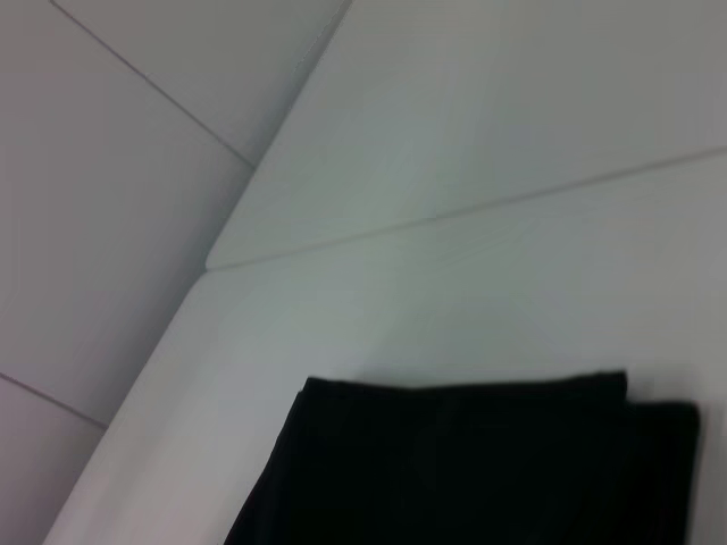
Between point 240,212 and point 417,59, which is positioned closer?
point 417,59

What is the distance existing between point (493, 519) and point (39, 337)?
64.2 cm

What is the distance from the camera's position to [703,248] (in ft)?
1.105

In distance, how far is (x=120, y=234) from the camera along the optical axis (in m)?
0.853

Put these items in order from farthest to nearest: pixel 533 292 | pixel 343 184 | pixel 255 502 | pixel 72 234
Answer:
pixel 72 234, pixel 343 184, pixel 255 502, pixel 533 292

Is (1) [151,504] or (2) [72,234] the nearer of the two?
(1) [151,504]

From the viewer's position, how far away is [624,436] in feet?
0.999

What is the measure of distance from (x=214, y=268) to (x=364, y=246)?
29.8 cm

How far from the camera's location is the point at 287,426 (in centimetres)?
49.5

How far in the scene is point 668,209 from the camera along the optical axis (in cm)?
36.7

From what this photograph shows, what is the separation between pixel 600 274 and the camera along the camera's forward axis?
374mm

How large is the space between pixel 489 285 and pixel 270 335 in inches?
9.67

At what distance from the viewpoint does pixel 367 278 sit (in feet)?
1.796

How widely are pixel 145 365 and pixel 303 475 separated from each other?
48.4 cm

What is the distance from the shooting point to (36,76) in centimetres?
79.1

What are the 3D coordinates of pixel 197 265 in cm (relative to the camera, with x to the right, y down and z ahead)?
(-22.9, -1.2, 91.3)

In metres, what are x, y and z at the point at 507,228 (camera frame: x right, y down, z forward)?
(0.091, -0.030, 0.455)

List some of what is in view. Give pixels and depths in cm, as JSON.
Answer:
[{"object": "shirt", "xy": [477, 466], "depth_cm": 35.7}]
